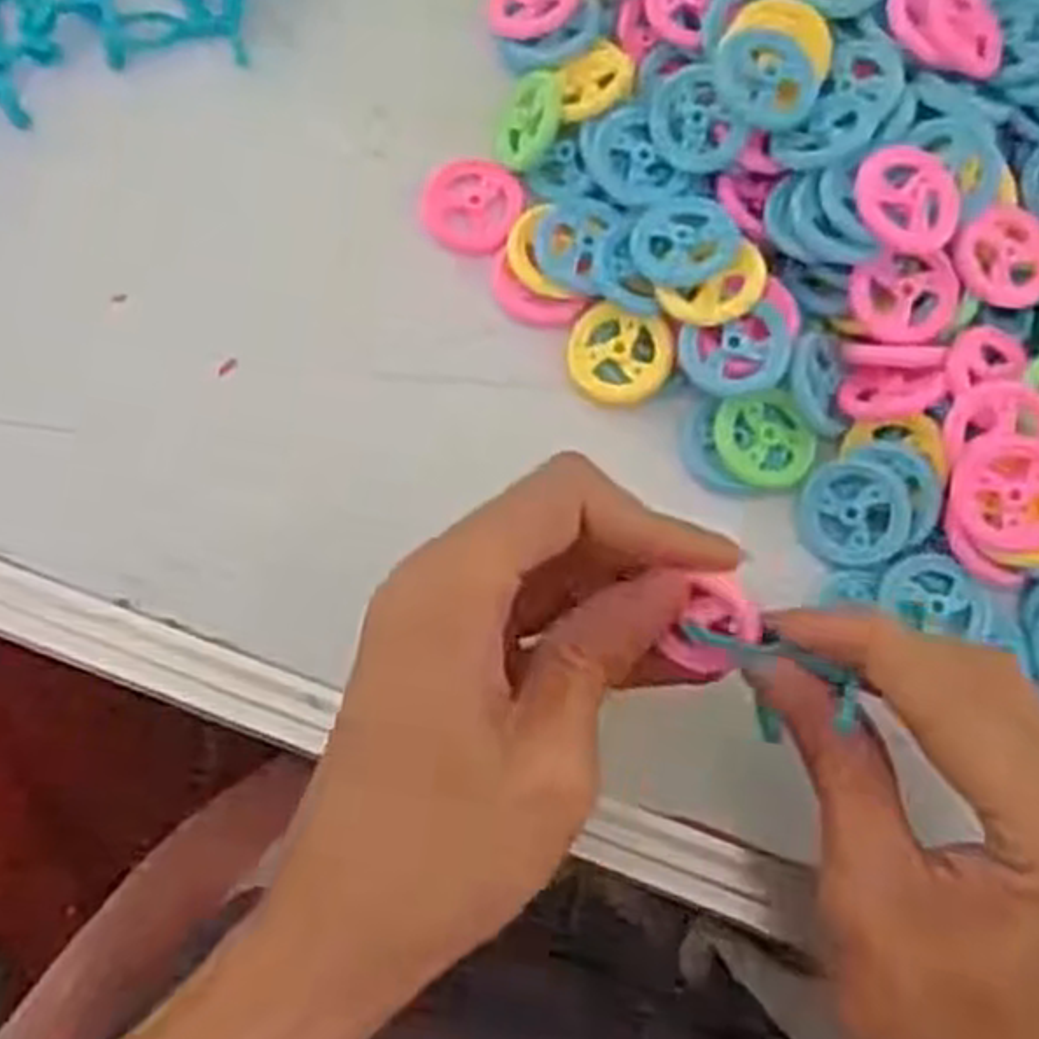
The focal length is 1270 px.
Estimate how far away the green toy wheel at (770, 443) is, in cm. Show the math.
Edges: (709, 442), (820, 442)
Actual size ≈ 3.1 cm
Size in the image = 820 - 709 = 111 px
Distance from the camera = focal length · actual size / size in the image = 1270 · 3.1 / 111 = 35.5 cm
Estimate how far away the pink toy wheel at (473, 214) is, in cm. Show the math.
Edges: (418, 202), (527, 202)
Actual size ≈ 3.2 cm
Size in the image = 527 - 418 = 109 px
Distance from the camera = focal length · actual size / size in the image = 1270 · 3.2 / 109 = 37.3 cm
